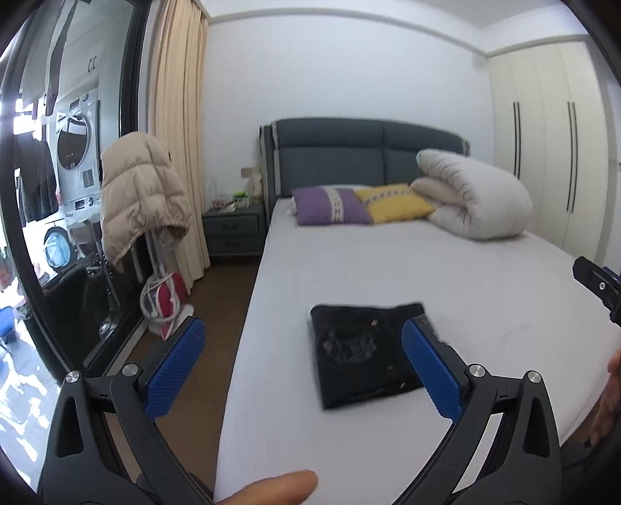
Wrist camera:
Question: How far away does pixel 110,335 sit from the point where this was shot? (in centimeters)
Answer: Close to 111.4 cm.

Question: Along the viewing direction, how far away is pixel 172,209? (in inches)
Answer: The camera is 48.0 in from pixel 172,209.

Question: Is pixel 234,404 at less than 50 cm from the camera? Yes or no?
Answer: Yes.

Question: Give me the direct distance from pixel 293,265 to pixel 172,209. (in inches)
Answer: Close to 33.5 in.

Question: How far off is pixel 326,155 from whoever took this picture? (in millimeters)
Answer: 2055 mm, roughly.

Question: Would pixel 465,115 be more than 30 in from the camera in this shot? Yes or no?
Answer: Yes.

